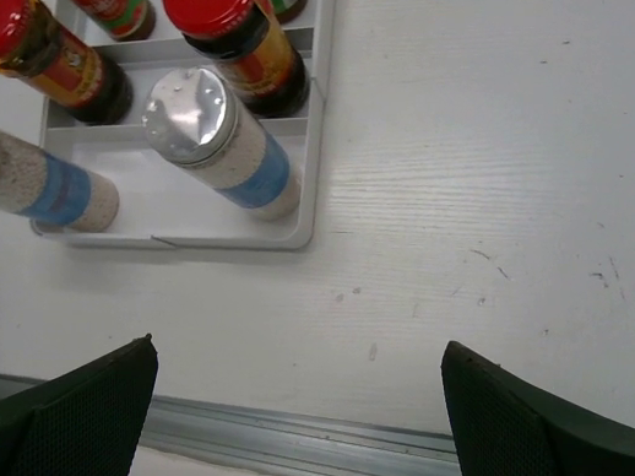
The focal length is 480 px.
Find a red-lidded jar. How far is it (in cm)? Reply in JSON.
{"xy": [14, 33], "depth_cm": 34.6}
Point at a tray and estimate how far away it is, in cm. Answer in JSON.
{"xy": [168, 211], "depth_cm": 45.0}
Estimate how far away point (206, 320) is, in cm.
43.4
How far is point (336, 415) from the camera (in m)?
0.394
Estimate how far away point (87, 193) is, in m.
0.425
